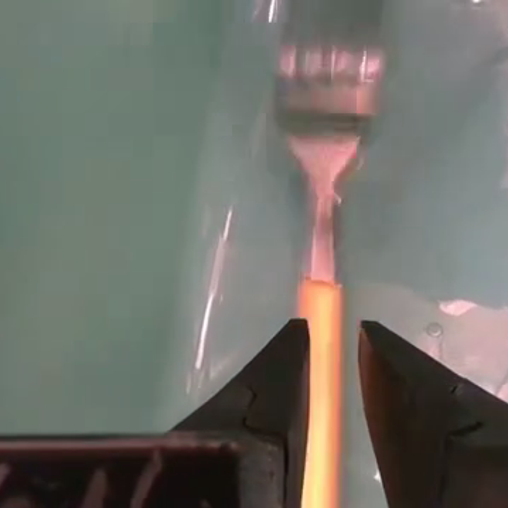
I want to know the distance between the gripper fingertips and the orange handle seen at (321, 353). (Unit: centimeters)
0.7 cm
